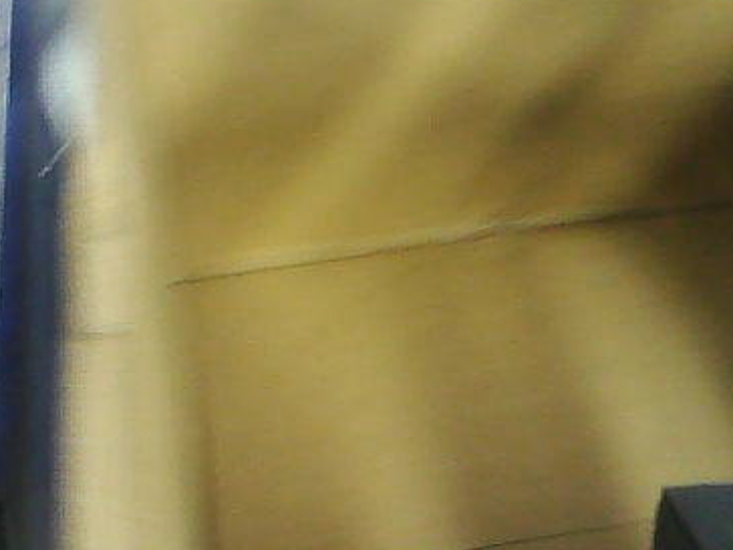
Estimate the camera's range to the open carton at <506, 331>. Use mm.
~452 millimetres
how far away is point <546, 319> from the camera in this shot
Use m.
~0.457 metres
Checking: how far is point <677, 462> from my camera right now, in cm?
~41.9 centimetres
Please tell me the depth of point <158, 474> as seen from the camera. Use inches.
~7.7 inches
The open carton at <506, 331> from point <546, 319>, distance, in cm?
~2.0 centimetres
